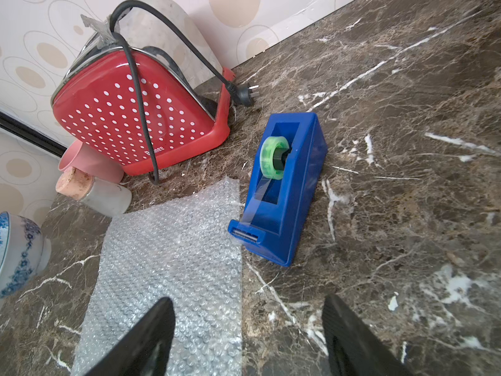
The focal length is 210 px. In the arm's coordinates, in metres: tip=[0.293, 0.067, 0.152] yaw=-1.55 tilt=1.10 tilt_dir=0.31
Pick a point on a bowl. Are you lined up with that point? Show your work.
Bowl: pixel (16, 248)
Where the gripper would land if lowered vertically: (319, 318)
Gap right in the picture ≈ -0.345 m
Gap up in the picture ≈ 0.070 m
Picture right, in the arm's axes = (cos(yaw), sin(yaw)) = (cos(-1.55), sin(-1.55)) = (0.021, -1.000)
Picture up, in the arm's axes = (-sin(yaw), cos(yaw)) = (1.000, 0.021)
Move = gap right × picture right + gap up × picture up = -0.345 × (0.021, -1.000) + 0.070 × (1.000, 0.021) = (0.063, 0.346) m
New position = tip + move = (0.293, 0.067) + (0.063, 0.346) = (0.356, 0.413) m
Distance to move = √(0.063² + 0.346²) = 0.352 m
Lined up (within 0.02 m)? 0.352 ≥ 0.02, so no
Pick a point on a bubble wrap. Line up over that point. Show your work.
Bubble wrap: pixel (170, 252)
Where the gripper would land if lowered vertically: (319, 318)
Gap right in the picture ≈ -0.216 m
Gap up in the picture ≈ 0.085 m
Picture right, in the arm's axes = (cos(yaw), sin(yaw)) = (cos(-1.55), sin(-1.55)) = (0.021, -1.000)
Picture up, in the arm's axes = (-sin(yaw), cos(yaw)) = (1.000, 0.021)
Move = gap right × picture right + gap up × picture up = -0.216 × (0.021, -1.000) + 0.085 × (1.000, 0.021) = (0.080, 0.218) m
New position = tip + move = (0.293, 0.067) + (0.080, 0.218) = (0.373, 0.285) m
Distance to move = √(0.080² + 0.218²) = 0.232 m
Lined up before moving (within 0.02 m)? 0.232 ≥ 0.02, so no
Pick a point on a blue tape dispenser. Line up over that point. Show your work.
Blue tape dispenser: pixel (293, 149)
Where the gripper would land if lowered vertically: (319, 318)
Gap right in the picture ≈ 0.012 m (measured in the arm's xy plane; from this camera angle, the point appears left of the landing spot)
Gap up in the picture ≈ 0.138 m
Picture right, in the arm's axes = (cos(yaw), sin(yaw)) = (cos(-1.55), sin(-1.55)) = (0.021, -1.000)
Picture up, in the arm's axes = (-sin(yaw), cos(yaw)) = (1.000, 0.021)
Move = gap right × picture right + gap up × picture up = 0.012 × (0.021, -1.000) + 0.138 × (1.000, 0.021) = (0.138, -0.009) m
New position = tip + move = (0.293, 0.067) + (0.138, -0.009) = (0.431, 0.058) m
Distance to move = √(0.138² + (-0.009)²) = 0.138 m
Lined up before moving (within 0.02 m)? 0.138 ≥ 0.02, so no
